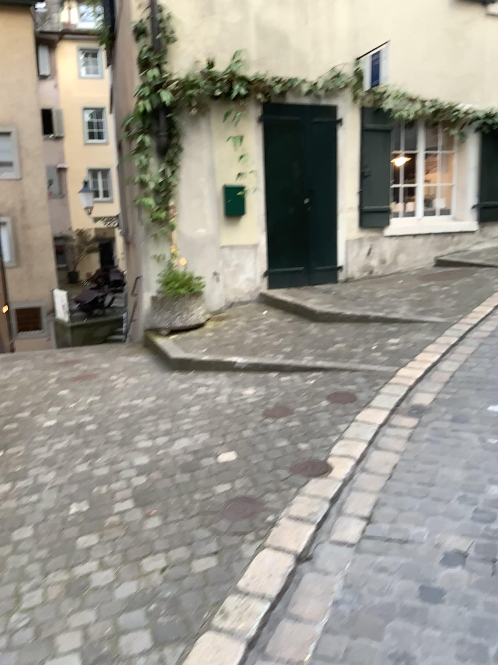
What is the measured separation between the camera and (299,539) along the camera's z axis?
2246 millimetres

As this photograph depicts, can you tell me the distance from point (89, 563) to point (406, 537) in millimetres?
1262

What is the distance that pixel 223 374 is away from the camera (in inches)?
183

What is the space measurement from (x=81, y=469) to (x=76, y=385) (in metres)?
1.92

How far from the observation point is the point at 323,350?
481 centimetres

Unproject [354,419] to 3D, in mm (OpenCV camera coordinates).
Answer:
(631, 519, 3361)

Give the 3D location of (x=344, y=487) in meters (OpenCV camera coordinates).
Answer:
(0.45, 0.73, 2.66)

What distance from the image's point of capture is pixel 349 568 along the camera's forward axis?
2.11 m

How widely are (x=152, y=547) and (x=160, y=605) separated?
13.7 inches

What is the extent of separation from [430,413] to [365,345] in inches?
56.1

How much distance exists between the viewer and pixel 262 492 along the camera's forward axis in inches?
102

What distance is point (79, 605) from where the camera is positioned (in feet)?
6.53

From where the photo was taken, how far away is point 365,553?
2185mm

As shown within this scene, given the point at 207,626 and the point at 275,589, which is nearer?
the point at 207,626

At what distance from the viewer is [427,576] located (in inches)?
79.3

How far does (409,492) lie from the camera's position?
257 centimetres

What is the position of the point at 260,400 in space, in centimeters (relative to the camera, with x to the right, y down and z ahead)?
(8, 47, 386)

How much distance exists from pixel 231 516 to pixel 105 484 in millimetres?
768

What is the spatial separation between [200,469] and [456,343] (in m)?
2.66
